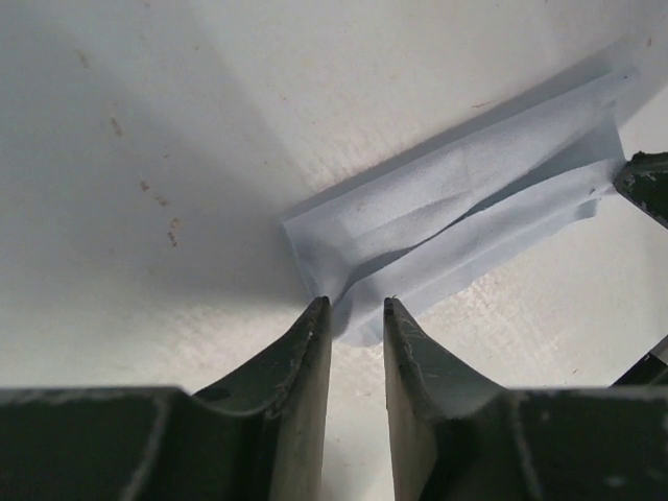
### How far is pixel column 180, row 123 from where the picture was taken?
11.0 cm

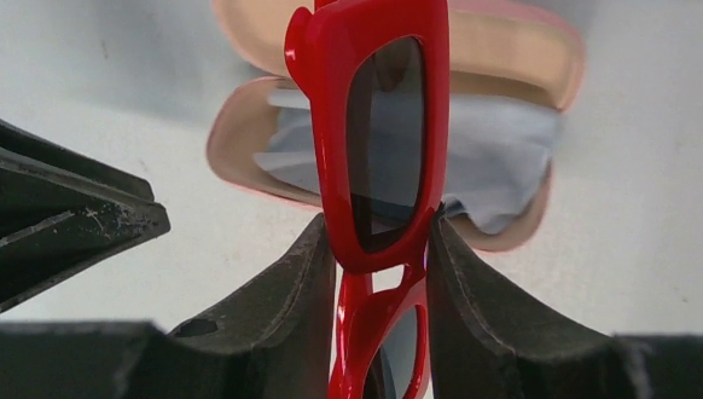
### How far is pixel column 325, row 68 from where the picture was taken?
9.6 cm

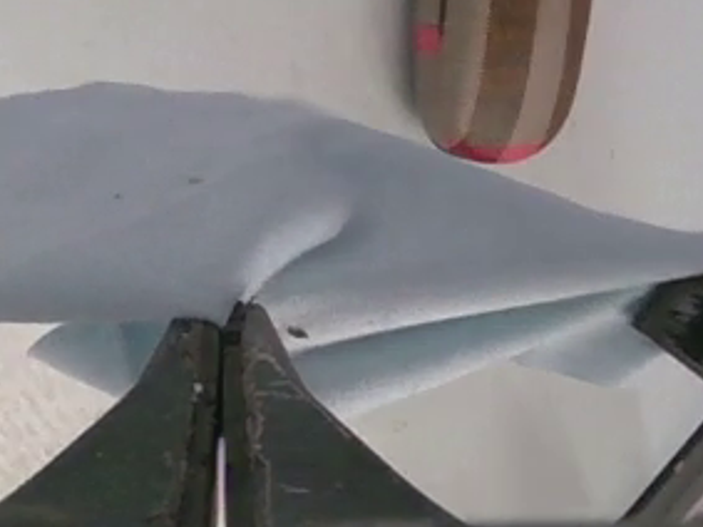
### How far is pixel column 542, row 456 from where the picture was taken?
47.0 cm

